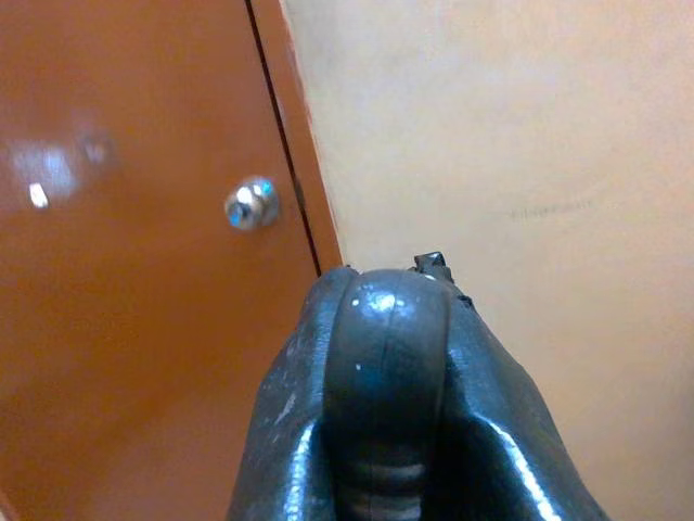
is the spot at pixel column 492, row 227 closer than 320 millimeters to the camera no
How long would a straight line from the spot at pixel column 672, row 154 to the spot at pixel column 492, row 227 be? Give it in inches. Looks like 7.4 inches.
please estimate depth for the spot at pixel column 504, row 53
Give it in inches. Its depth is about 17.7 inches.
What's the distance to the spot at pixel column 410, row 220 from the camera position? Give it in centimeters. 53.4 centimeters or so.
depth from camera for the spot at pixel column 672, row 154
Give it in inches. 18.0 inches.
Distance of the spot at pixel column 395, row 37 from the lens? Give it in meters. Looks like 0.461 meters.
